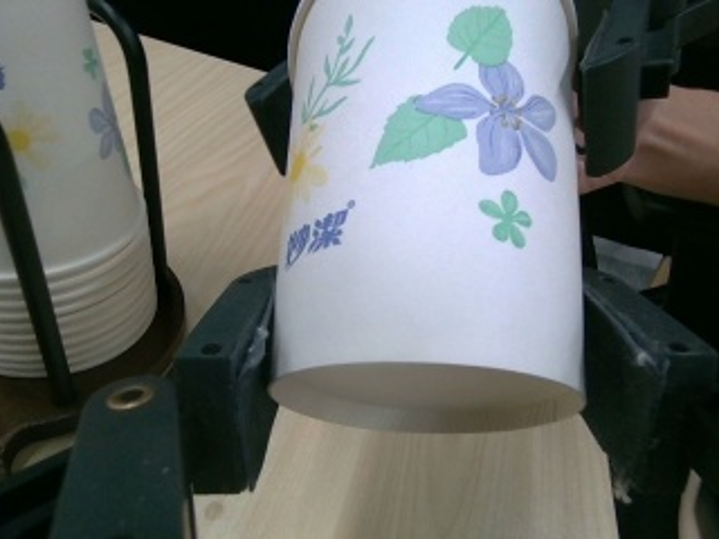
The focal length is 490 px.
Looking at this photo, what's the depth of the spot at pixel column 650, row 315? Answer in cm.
Approx. 7.8 cm
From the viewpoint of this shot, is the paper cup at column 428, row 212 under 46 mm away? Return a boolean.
False
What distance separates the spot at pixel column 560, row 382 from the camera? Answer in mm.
Approx. 73 mm
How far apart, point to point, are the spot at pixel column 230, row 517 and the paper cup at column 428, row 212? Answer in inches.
Approx. 5.9 in
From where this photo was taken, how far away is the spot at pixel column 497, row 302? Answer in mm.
Approx. 69 mm
